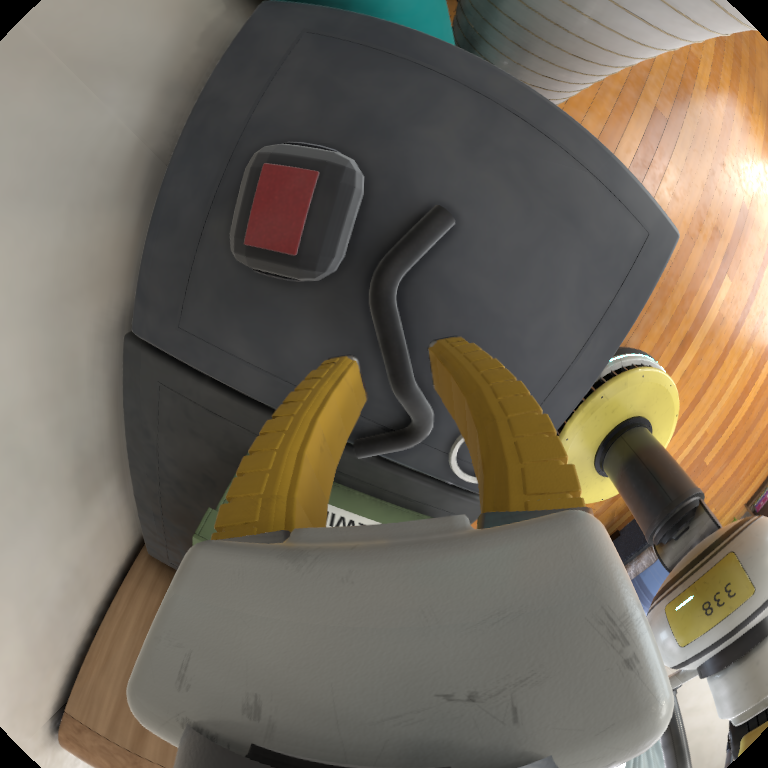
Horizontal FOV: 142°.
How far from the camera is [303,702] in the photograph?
0.023m

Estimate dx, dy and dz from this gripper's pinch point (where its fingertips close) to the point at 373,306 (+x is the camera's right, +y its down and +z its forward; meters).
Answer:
(-0.013, -0.038, 0.005)

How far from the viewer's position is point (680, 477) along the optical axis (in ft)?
1.343

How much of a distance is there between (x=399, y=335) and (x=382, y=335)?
0.010m

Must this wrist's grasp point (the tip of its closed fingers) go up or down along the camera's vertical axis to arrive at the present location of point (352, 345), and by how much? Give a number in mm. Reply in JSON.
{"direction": "up", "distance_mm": 20}

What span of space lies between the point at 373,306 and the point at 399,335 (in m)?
0.023

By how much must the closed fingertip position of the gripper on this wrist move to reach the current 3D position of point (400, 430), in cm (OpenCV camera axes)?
(0.6, 4.1, 6.5)

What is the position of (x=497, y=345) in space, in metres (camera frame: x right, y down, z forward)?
(0.079, -0.027, 0.206)

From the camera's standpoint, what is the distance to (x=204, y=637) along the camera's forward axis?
1.25 inches

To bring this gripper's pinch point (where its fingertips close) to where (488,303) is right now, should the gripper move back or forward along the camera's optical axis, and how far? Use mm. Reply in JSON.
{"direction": "forward", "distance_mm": 25}

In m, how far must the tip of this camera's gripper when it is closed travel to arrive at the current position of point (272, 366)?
0.104

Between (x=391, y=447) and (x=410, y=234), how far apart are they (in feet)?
0.492

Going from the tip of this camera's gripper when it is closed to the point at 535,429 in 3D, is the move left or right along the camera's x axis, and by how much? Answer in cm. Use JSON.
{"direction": "right", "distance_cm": 3.6}

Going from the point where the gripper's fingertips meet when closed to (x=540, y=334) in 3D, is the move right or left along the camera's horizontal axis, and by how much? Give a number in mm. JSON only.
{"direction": "right", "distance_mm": 105}

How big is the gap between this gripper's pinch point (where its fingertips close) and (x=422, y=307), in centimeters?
5.6

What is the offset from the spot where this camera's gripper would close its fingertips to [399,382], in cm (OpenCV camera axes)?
(0.3, 0.5, 2.2)

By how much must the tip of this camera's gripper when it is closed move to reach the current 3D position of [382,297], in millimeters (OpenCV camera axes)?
(-8, -43, 1)

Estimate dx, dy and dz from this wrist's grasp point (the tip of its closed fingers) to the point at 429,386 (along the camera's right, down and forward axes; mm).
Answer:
(26, 8, 55)

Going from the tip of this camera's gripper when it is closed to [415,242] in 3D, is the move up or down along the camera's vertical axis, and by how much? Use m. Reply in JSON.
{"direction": "up", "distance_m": 0.073}

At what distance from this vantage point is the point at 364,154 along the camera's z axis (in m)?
0.153
